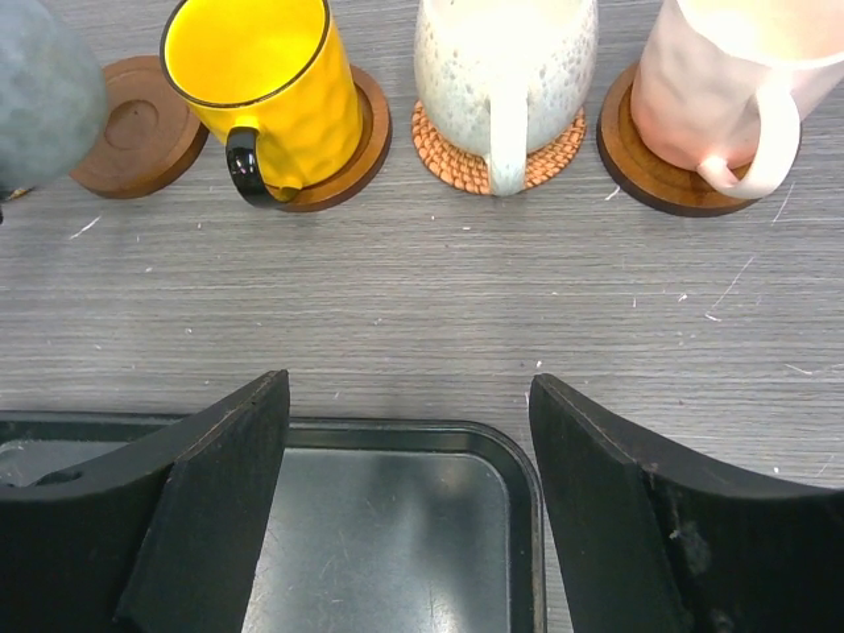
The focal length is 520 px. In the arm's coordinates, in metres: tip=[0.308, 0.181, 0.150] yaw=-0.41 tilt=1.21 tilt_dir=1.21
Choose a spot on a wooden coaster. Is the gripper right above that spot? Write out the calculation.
Wooden coaster: pixel (661, 185)
Spot straight below the gripper: (445, 433)
Offset right in the image ≈ 0.123 m
Offset up in the image ≈ 0.133 m
Image right, in the arm's axes = (cos(yaw), sin(yaw)) = (cos(-0.41), sin(-0.41)) = (0.917, -0.399)
Image up, in the arm's axes = (-sin(yaw), cos(yaw)) = (0.399, 0.917)
Move = offset right × image right + offset up × image up = 0.123 × (0.917, -0.399) + 0.133 × (0.399, 0.917) = (0.166, 0.073) m
Goal = tip + move = (0.308, 0.181) + (0.166, 0.073) = (0.474, 0.254) m
Distance to move = √(0.166² + 0.073²) = 0.181 m
Lined up (within 0.02 m)? 0.181 ≥ 0.02, so no
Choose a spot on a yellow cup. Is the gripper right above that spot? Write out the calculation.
Yellow cup: pixel (259, 66)
Spot straight below the gripper: (445, 433)
Offset right in the image ≈ -0.106 m
Offset up in the image ≈ 0.216 m
Image right, in the arm's axes = (cos(yaw), sin(yaw)) = (cos(-0.41), sin(-0.41)) = (0.917, -0.399)
Image up, in the arm's axes = (-sin(yaw), cos(yaw)) = (0.399, 0.917)
Move = offset right × image right + offset up × image up = -0.106 × (0.917, -0.399) + 0.216 × (0.399, 0.917) = (-0.011, 0.240) m
Goal = tip + move = (0.308, 0.181) + (-0.011, 0.240) = (0.297, 0.421) m
Distance to move = √((-0.011)² + 0.240²) = 0.240 m
Lined up (within 0.02 m)? 0.240 ≥ 0.02, so no
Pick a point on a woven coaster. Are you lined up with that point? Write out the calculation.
Woven coaster: pixel (458, 168)
Spot straight below the gripper: (445, 433)
Offset right in the image ≈ 0.011 m
Offset up in the image ≈ 0.158 m
Image right, in the arm's axes = (cos(yaw), sin(yaw)) = (cos(-0.41), sin(-0.41)) = (0.917, -0.399)
Image up, in the arm's axes = (-sin(yaw), cos(yaw)) = (0.399, 0.917)
Move = offset right × image right + offset up × image up = 0.011 × (0.917, -0.399) + 0.158 × (0.399, 0.917) = (0.073, 0.140) m
Goal = tip + move = (0.308, 0.181) + (0.073, 0.140) = (0.381, 0.321) m
Distance to move = √(0.073² + 0.140²) = 0.158 m
Lined up (within 0.02 m)? 0.158 ≥ 0.02, so no
